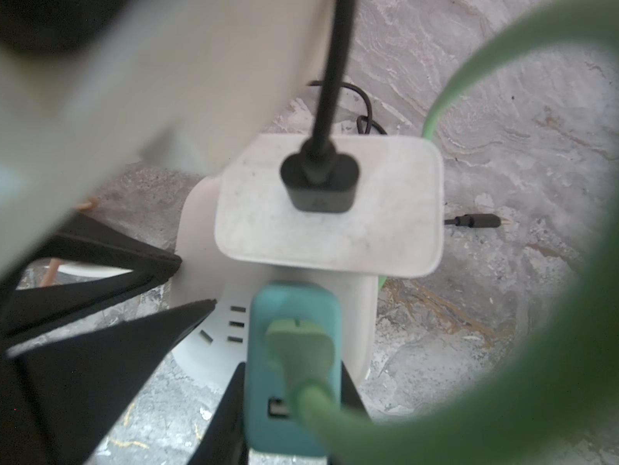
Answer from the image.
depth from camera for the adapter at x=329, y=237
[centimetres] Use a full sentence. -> The adapter at x=329, y=237 has a depth from the camera of 6.3 centimetres.
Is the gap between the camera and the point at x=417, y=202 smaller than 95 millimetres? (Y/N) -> Y
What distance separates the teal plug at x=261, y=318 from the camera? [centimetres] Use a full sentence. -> The camera sees the teal plug at x=261, y=318 at a depth of 6.9 centimetres.
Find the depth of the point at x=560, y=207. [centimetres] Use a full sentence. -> In camera coordinates, the point at x=560, y=207 has a depth of 18.3 centimetres.
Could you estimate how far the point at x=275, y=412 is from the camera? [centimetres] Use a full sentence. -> The estimated depth of the point at x=275, y=412 from the camera is 6.6 centimetres.
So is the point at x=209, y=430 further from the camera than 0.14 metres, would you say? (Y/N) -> N
